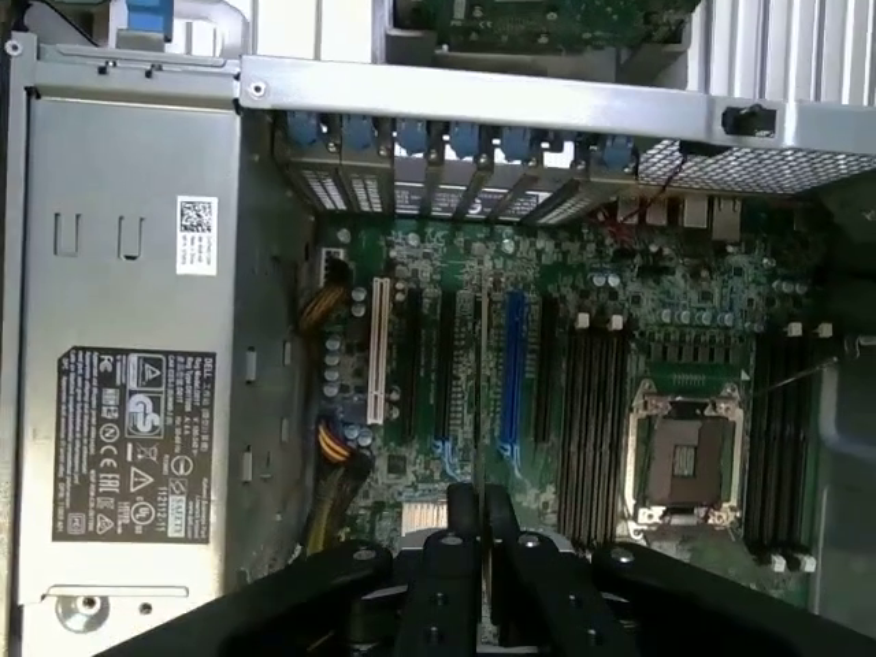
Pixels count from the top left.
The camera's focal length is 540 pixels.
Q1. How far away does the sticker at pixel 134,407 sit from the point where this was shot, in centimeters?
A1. From the lens, the sticker at pixel 134,407 is about 17.5 cm away.

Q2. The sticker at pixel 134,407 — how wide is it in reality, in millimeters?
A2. The sticker at pixel 134,407 is roughly 50 mm across.

